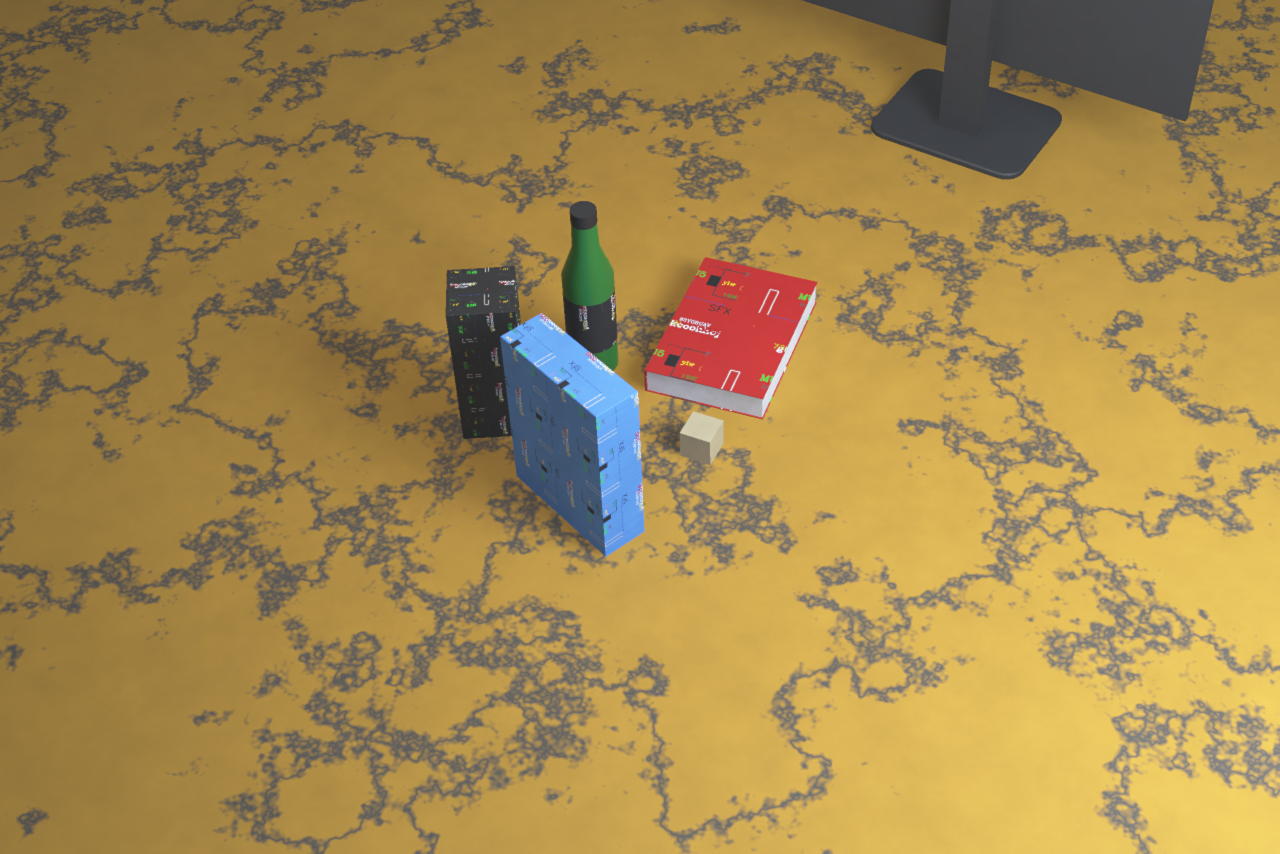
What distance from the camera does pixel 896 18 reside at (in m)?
2.436

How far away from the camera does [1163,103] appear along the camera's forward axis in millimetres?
2292

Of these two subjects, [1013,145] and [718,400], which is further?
[1013,145]

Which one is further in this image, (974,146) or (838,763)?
(974,146)

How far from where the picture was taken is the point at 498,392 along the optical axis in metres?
2.059

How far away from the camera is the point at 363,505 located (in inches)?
80.49

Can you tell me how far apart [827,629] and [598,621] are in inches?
9.36

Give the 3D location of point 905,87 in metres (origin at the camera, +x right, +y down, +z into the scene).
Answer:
(0.366, -0.468, 2.538)

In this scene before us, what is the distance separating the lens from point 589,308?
209.3 cm

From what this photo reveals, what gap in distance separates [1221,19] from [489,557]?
1.398m

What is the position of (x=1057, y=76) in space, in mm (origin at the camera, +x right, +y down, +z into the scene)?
(533, -448, 2353)

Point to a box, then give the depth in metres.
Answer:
[574, 433], 1.886 metres

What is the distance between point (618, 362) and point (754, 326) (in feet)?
0.547

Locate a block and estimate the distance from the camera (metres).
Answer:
(701,438), 2.048 metres

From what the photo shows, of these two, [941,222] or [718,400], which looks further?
[941,222]

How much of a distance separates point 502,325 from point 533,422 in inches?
4.53

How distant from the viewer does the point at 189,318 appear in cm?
226.9

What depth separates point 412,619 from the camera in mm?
1930

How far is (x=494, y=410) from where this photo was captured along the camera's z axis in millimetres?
2079
